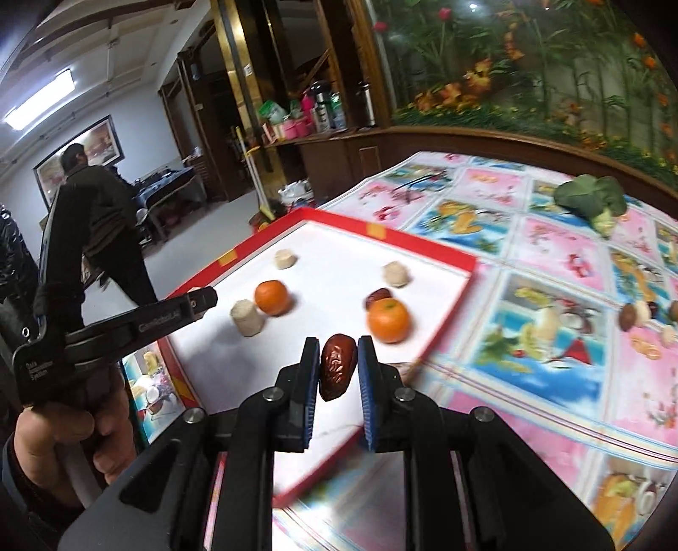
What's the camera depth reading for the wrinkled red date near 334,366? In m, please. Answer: 0.11 m
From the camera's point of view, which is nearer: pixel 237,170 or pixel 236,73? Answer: Pixel 236,73
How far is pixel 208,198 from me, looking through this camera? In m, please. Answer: 3.54 m
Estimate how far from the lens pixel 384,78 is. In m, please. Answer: 1.08 m
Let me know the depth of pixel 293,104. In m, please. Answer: 1.69 m
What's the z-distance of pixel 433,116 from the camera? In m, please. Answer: 1.06 m
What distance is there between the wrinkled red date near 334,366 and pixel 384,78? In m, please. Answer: 1.51 m
